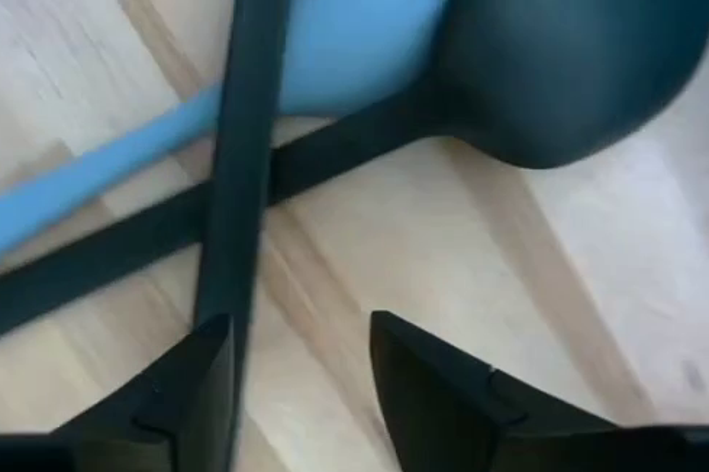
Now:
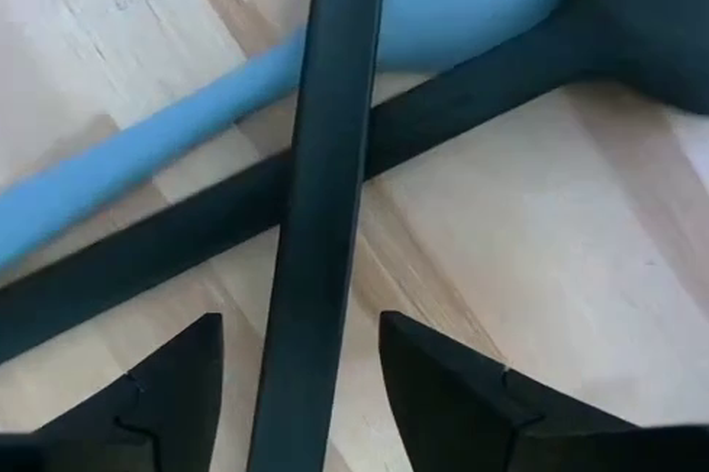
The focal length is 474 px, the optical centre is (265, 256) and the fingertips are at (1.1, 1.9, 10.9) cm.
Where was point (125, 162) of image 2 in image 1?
[81, 183]
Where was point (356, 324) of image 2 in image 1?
[267, 320]
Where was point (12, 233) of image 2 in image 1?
out of view
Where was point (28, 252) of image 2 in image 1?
out of view
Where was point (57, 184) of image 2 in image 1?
[21, 202]
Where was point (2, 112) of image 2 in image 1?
out of view
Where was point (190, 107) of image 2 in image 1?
[134, 141]
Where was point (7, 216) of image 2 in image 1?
out of view
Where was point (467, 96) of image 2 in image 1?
[350, 143]
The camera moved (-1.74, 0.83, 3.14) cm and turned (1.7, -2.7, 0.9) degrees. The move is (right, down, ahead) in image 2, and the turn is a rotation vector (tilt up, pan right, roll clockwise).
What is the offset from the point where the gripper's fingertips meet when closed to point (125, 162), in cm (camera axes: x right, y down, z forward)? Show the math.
Match in image 1: (81, 183)
Lens distortion: small
Corrected for the turn = (81, 183) rotated by (-1.7, 2.7, -0.9) degrees = (106, 201)
Shift in y = 201 − 162 = 39 px
Pixels from centre = 201 − 256 = -55 px
Depth = (focal length × move down − pixels from centre × move ahead) / shift = (474 × 0.83 − (-55) × 3.14) / 39 = (393.42 − (-172.7)) / 39 = 566.12 / 39 = 14.5 cm
Right of the camera = (x − centre x) × depth / focal length = (125 − 265) × 14.5 / 474 = -4.3 cm
Down from the camera = (y − centre y) × depth / focal length = (162 − 256) × 14.5 / 474 = -2.9 cm
From the fingertips = (right, down, depth) − fingertips = (-4.3, -2.9, 14.5) − (1.1, 1.9, 10.9) = (-5.4, -4.8, 3.6) cm
Between the fingers? no
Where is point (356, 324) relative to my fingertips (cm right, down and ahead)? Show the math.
Match in image 1: (267, 320)
Lens distortion: small
Corrected for the turn = (267, 320) rotated by (-1.7, 2.7, -0.9) degrees = (291, 334)
Shift in x = 291 − 356 = -65 px
Pixels from centre = 291 − 265 = 26 px
Depth = (focal length × move right − pixels from centre × move ahead) / shift = (474 × (-1.74) − 26 × 3.14) / (-65) = (-824.76 − 81.64) / (-65) = -906.4 / (-65) = 13.9 cm
Right of the camera = (x − centre x) × depth / focal length = (356 − 265) × 13.9 / 474 = 2.7 cm
Down from the camera = (y − centre y) × depth / focal length = (324 − 256) × 13.9 / 474 = 2.0 cm
From the fingertips = (right, down, depth) − fingertips = (2.7, 2.0, 13.9) − (1.1, 1.9, 10.9) = (1.6, 0.1, 3.0) cm
Between the fingers? no
